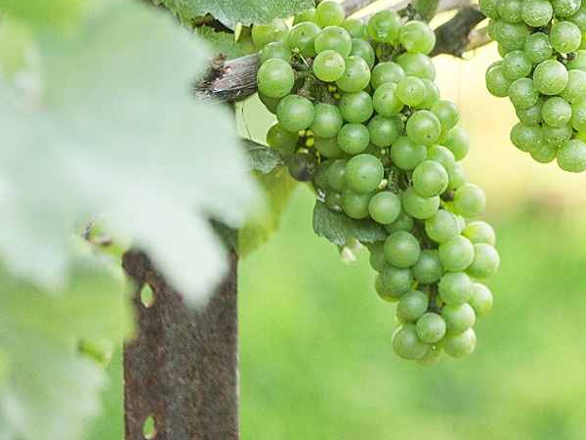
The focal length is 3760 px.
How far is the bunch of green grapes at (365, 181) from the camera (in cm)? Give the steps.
Edge pixels: (322, 1), (438, 356)
Physical size: about 13.5 cm
Apparent size = sqrt((438 - 322)^2 + (356 - 1)^2) = 373 px
Depth = focal length * physical size / apparent size = 3760 * 13.5 / 373 = 136.1 cm
